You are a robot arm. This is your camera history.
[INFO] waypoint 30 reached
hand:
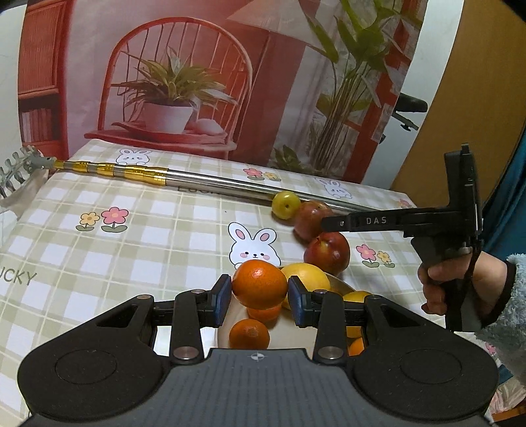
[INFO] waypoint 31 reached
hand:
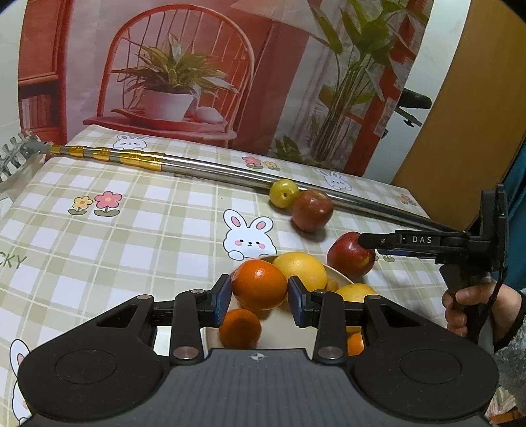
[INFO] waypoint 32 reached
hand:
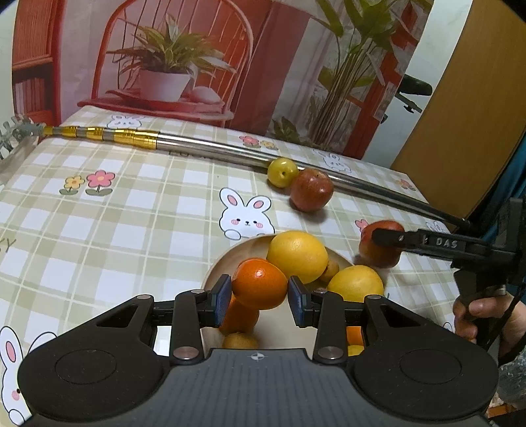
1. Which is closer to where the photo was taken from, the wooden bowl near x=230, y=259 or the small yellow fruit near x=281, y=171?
The wooden bowl
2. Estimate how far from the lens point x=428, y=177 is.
62.9cm
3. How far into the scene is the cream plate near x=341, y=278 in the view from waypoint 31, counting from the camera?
28.6cm
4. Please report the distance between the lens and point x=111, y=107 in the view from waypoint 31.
54.7cm
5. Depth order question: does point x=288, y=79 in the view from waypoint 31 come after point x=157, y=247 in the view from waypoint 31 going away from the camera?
Yes
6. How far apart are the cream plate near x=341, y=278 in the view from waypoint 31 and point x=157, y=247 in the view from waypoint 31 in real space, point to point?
22.6cm
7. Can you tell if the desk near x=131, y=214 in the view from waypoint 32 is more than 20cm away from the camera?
Yes
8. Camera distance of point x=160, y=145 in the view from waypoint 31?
45.9cm
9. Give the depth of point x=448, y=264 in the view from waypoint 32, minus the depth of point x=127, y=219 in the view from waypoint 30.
7.5cm
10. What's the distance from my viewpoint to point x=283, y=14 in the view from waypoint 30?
47.2cm
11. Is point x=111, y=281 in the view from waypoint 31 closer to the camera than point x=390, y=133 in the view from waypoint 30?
Yes
